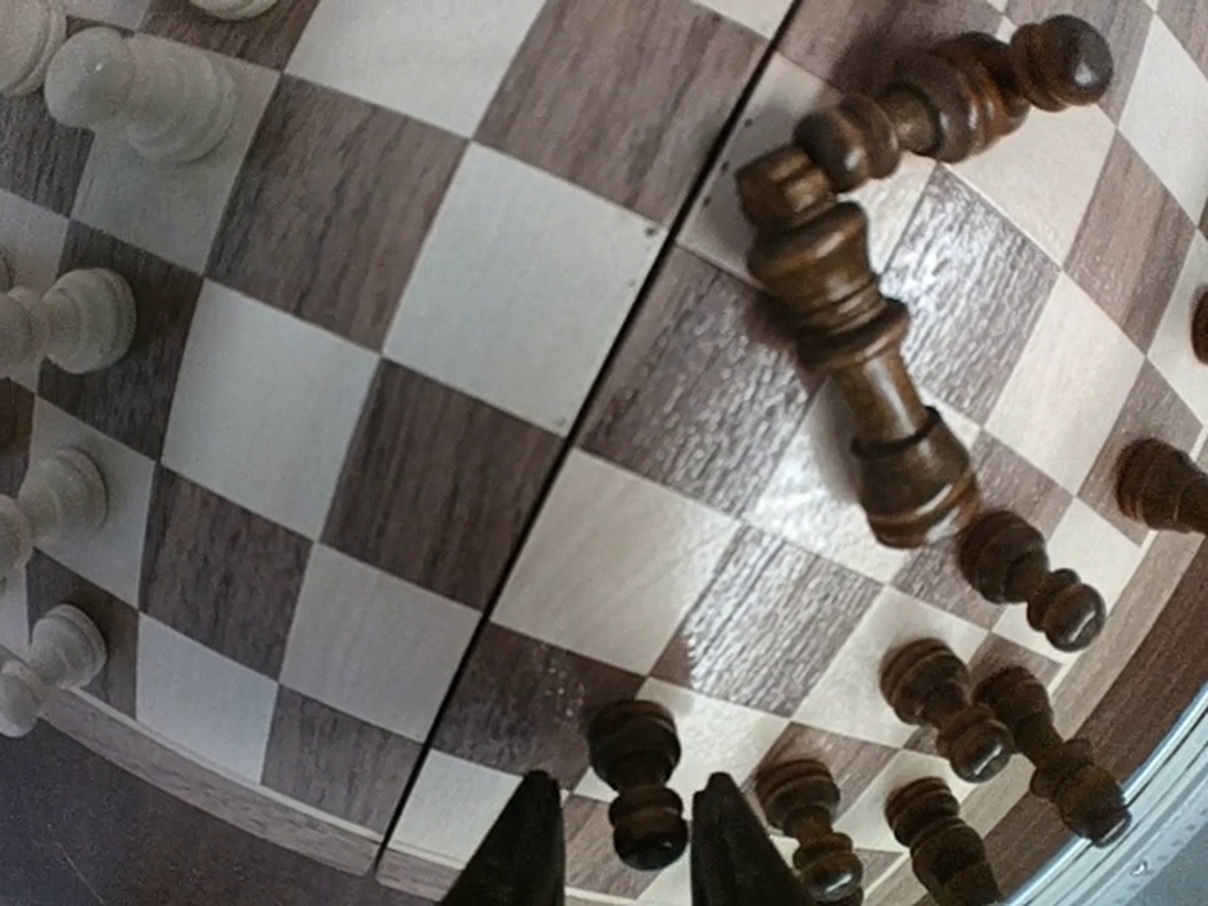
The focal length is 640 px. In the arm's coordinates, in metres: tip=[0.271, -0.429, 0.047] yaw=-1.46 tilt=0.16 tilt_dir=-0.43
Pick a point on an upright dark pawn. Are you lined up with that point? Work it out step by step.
Upright dark pawn: at (642, 755)
Spot straight below the gripper: (627, 801)
Error right in the image ~ 0.003 m
Error up in the image ~ 0.009 m
Image right, in the arm's axes = (cos(yaw), sin(yaw)) = (cos(-1.46), sin(-1.46)) = (0.111, -0.994)
Image up, in the arm's axes = (-sin(yaw), cos(yaw)) = (0.994, 0.111)
Move = error right * image right + error up * image up = 0.003 * (0.111, -0.994) + 0.009 * (0.994, 0.111) = (0.009, -0.002) m
New position = tip + move = (0.271, -0.429) + (0.009, -0.002) = (0.280, -0.431) m
Distance to move = sqrt(0.009**2 + (-0.002)**2) = 0.009 m
Lined up (within 0.02 m)? 0.009 < 0.02, so yes
